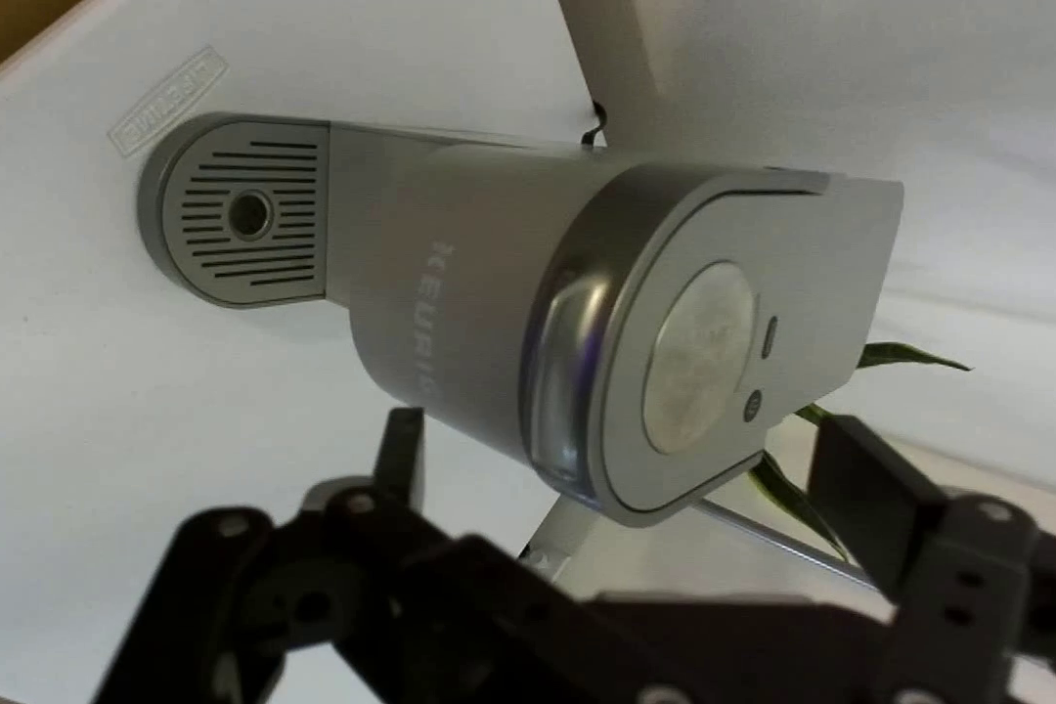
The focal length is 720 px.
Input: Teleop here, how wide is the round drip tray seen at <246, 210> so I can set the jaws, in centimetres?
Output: Around 10.6 centimetres.
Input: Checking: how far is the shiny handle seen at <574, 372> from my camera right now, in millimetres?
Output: Around 193 millimetres.
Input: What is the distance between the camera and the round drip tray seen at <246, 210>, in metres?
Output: Around 0.421 metres.
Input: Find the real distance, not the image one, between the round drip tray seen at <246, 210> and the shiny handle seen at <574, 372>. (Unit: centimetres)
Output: Around 29.6 centimetres.
